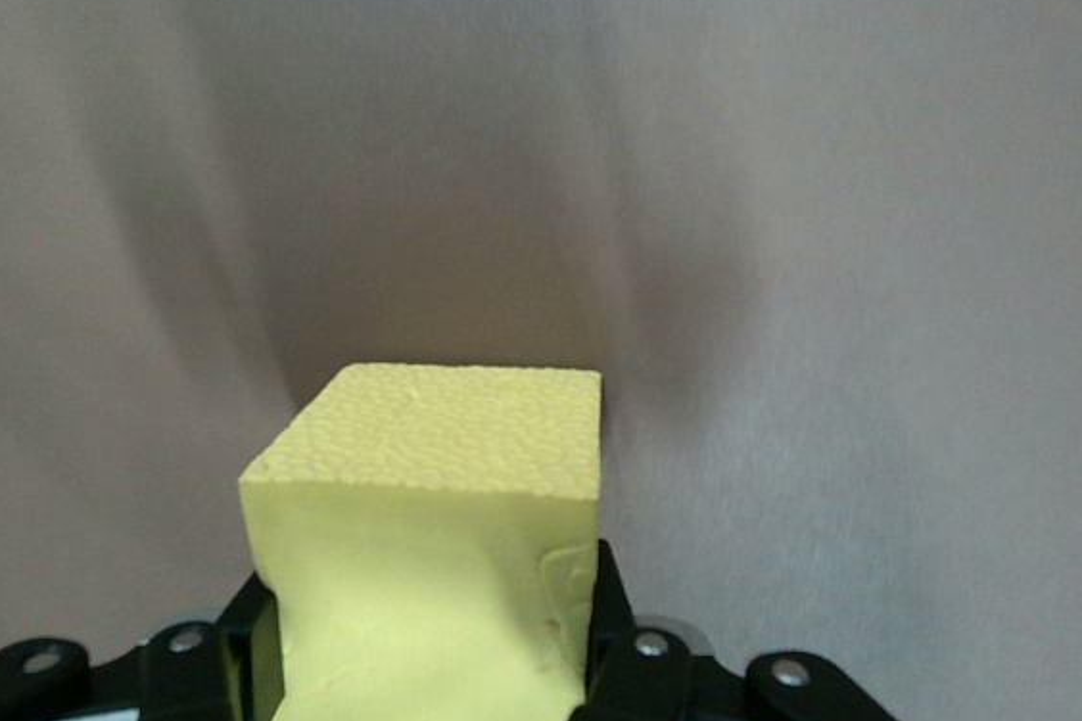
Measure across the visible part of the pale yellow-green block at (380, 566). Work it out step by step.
Real size ≈ 5.6 cm
Edges: (258, 566), (593, 566)
Apparent size = 593 - 258 = 335 px
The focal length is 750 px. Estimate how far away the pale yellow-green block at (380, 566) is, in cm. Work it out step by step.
Depth = focal length × real size / apparent size = 750 × 5.6 / 335 = 12.5 cm
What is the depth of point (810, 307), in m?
0.16
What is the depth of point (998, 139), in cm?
14.4
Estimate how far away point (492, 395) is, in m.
0.15
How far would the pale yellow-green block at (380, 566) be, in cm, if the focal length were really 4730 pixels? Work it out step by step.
Depth = focal length × real size / apparent size = 4730 × 5.6 / 335 = 79.1 cm
